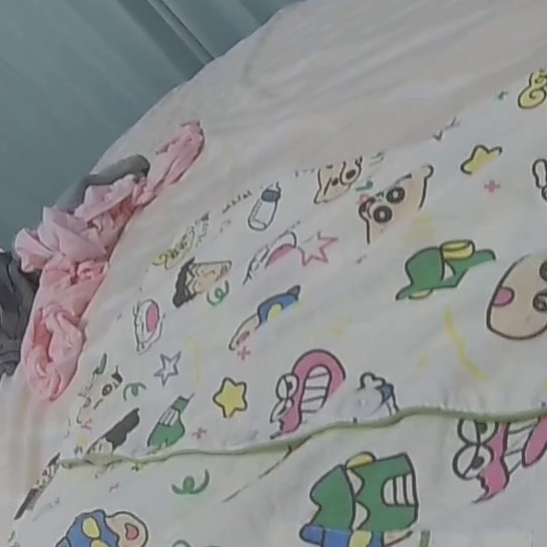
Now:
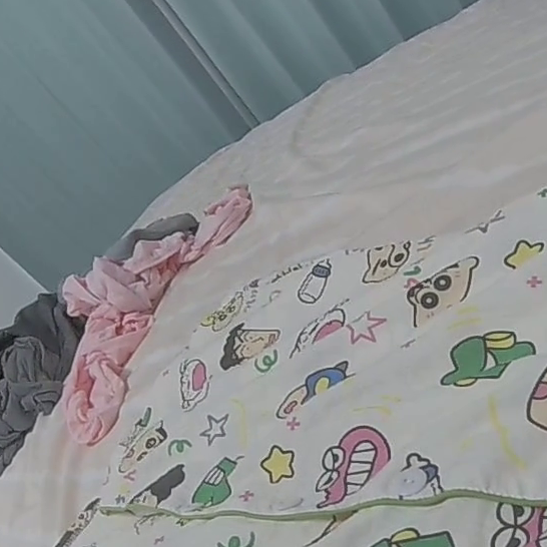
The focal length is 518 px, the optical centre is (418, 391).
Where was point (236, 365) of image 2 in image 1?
[189, 301]
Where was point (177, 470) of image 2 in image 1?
[132, 414]
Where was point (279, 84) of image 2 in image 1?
[236, 22]
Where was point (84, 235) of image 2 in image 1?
[37, 190]
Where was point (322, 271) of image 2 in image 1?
[271, 196]
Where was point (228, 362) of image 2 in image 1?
[181, 298]
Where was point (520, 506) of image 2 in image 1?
[482, 421]
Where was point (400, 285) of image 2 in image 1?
[352, 201]
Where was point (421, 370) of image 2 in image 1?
[374, 286]
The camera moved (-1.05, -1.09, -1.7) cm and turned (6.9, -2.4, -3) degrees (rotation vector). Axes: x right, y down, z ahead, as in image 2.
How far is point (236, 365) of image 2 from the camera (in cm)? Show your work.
In image 1: (189, 301)
Lens distortion: too large to triangulate
Depth by eye: about 41.1 cm
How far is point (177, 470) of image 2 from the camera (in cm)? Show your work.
In image 1: (132, 414)
Lens distortion: too large to triangulate
Depth by eye: about 34.9 cm
